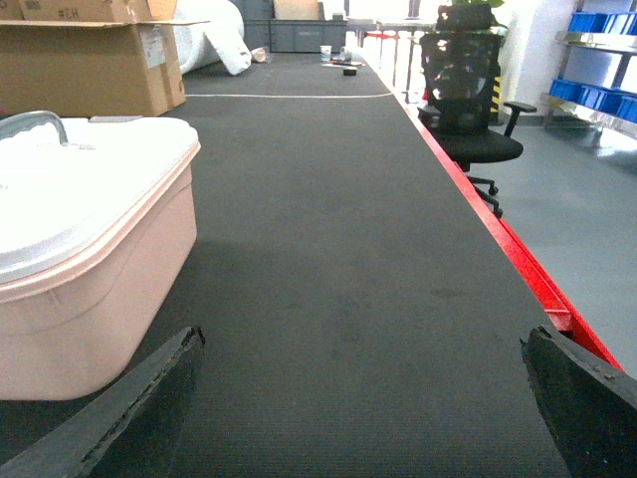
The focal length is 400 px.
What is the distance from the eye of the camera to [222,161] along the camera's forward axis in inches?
33.88

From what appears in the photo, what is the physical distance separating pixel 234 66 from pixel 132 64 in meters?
0.899

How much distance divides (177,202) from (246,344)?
17.9cm

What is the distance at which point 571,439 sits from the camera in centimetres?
8.3

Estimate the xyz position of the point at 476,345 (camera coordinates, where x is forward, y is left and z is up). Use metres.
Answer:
(0.395, -0.151, -0.097)

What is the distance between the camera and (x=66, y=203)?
289 millimetres

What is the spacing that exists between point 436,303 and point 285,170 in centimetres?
47.5

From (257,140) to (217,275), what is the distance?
23.00 inches

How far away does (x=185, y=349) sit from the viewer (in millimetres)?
93

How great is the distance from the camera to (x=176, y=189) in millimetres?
437

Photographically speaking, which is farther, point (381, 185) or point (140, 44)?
point (140, 44)

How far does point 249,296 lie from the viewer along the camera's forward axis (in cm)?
45.8

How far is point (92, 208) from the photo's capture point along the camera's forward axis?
28.4 centimetres

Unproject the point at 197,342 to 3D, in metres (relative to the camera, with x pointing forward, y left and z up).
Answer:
(0.103, 0.033, -0.024)

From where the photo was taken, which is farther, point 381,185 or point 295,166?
point 295,166

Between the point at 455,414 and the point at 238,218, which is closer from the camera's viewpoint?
the point at 455,414

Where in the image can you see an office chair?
(468, 100)

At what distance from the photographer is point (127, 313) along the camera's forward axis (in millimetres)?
342
